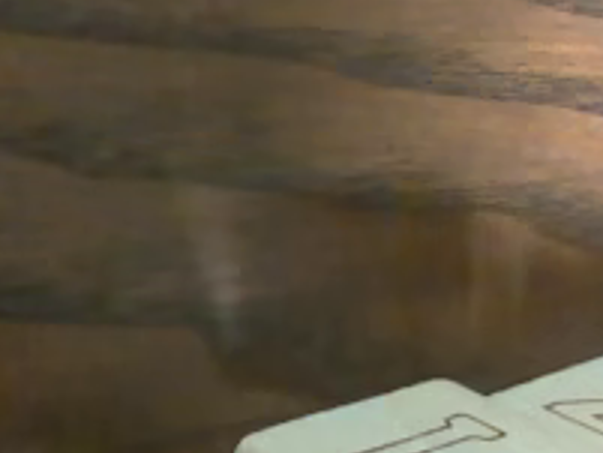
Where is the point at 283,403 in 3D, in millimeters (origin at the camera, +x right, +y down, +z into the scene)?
(-2, 20, 107)

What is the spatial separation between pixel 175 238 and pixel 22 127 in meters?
0.019

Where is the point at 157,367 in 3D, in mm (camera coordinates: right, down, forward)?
(-15, 15, 99)

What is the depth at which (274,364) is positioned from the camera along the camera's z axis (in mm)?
106

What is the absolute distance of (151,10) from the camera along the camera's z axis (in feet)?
0.306

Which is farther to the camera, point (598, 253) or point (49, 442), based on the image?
point (598, 253)

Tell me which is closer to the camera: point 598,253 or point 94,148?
point 94,148

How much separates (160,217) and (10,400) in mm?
23

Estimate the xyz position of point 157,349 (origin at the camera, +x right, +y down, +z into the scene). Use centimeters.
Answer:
(-1.5, 1.3, 9.9)

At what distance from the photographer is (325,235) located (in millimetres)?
107

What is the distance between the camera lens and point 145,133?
0.095 metres

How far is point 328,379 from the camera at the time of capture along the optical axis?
0.110 meters

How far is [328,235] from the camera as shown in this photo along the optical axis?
10.7 cm

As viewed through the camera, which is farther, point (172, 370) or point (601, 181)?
point (601, 181)

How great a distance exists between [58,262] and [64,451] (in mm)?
19

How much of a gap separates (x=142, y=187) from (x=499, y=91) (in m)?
0.045

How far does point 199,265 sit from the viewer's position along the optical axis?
0.100 m

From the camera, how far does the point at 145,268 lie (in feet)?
0.317

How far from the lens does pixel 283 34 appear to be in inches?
3.96
